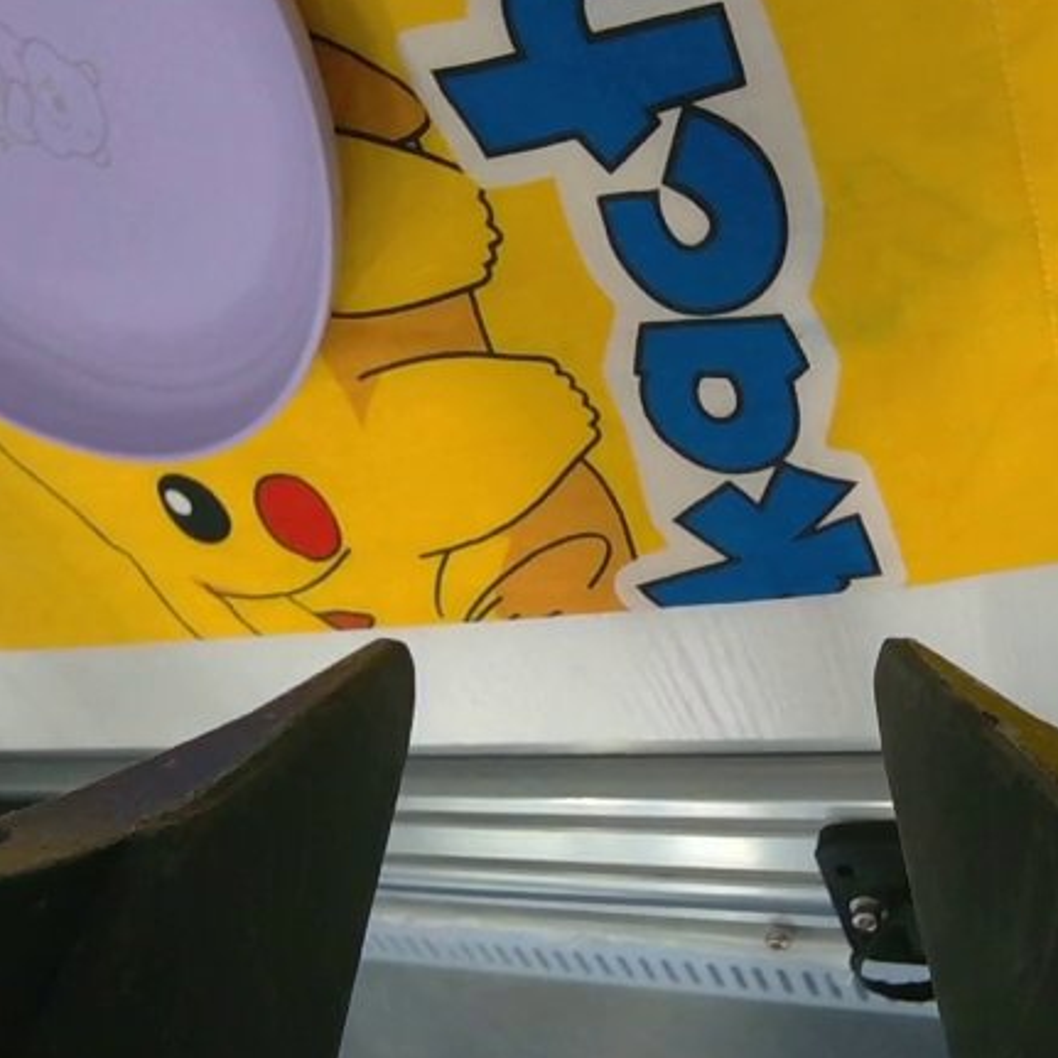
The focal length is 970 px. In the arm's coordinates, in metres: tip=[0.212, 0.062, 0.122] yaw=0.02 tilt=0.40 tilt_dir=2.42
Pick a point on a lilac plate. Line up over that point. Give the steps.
Lilac plate: at (106, 141)
Spot straight below the gripper: (777, 364)
Error right in the picture ≈ -0.181 m
Error up in the picture ≈ 0.040 m
Picture right, in the arm's axes = (cos(yaw), sin(yaw)) = (cos(0.02), sin(0.02)) = (1.000, 0.020)
Picture up, in the arm's axes = (-sin(yaw), cos(yaw)) = (-0.020, 1.000)
Move = error right · picture right + error up · picture up = -0.181 · (1.000, 0.020) + 0.040 · (-0.020, 1.000) = (-0.182, 0.036) m
Goal = tip + move = (0.212, 0.062) + (-0.182, 0.036) = (0.030, 0.098) m
Length of the move = √((-0.182)² + 0.036²) = 0.186 m
Lined up before the move (within 0.02 m)? 0.186 ≥ 0.02, so no
